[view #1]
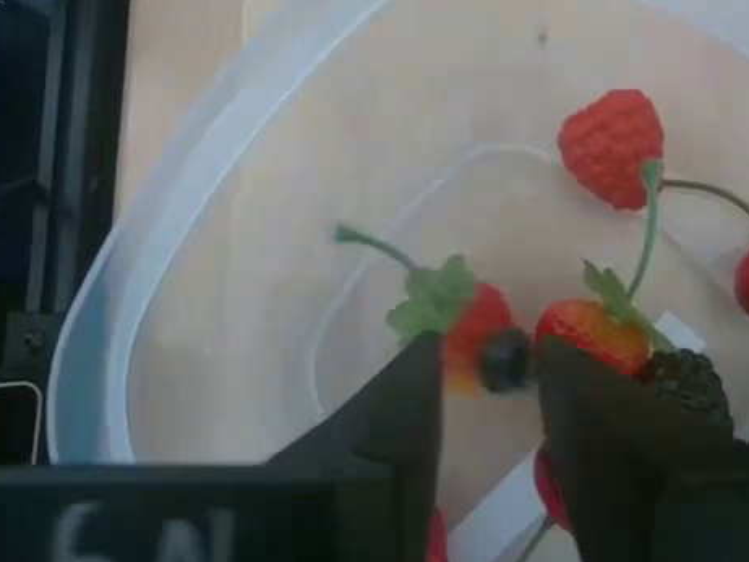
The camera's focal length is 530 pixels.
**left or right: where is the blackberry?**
Right.

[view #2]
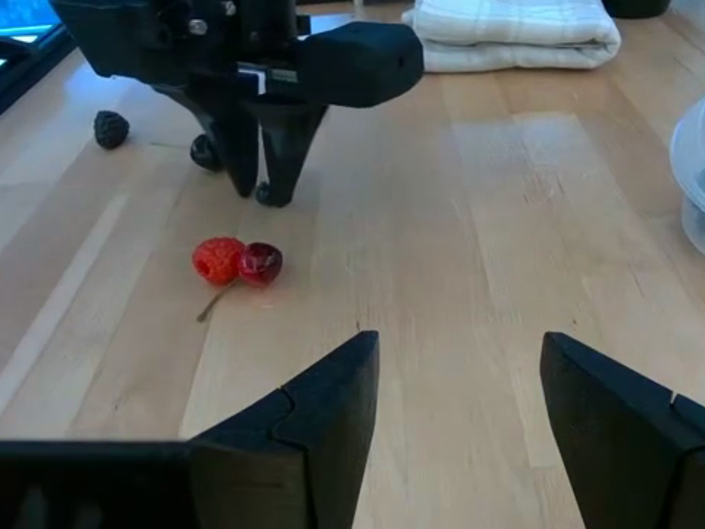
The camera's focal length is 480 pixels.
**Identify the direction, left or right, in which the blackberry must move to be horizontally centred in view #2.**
Right.

